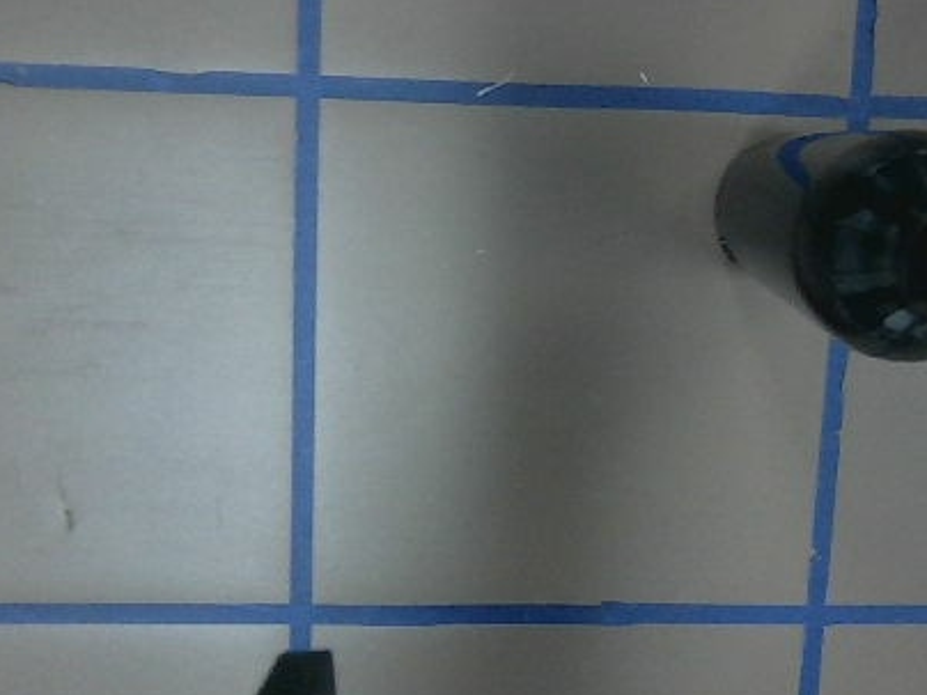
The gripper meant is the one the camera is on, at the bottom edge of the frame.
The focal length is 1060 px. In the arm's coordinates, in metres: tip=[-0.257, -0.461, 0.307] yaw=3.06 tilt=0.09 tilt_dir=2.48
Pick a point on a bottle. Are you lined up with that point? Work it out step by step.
Bottle: at (898, 235)
Spot straight below the gripper: (543, 308)
Error right in the image ≈ 0.092 m
Error up in the image ≈ 0.050 m
Image right, in the arm's axes = (cos(yaw), sin(yaw)) = (cos(3.06), sin(3.06)) = (-0.997, 0.082)
Image up, in the arm's axes = (-sin(yaw), cos(yaw)) = (-0.082, -0.997)
Move = error right × image right + error up × image up = 0.092 × (-0.997, 0.082) + 0.050 × (-0.082, -0.997) = (-0.096, -0.042) m
New position = tip + move = (-0.257, -0.461) + (-0.096, -0.042) = (-0.353, -0.503) m
Distance to move = √((-0.096)² + (-0.042)²) = 0.105 m
Lined up (within 0.02 m)? 0.105 ≥ 0.02, so no
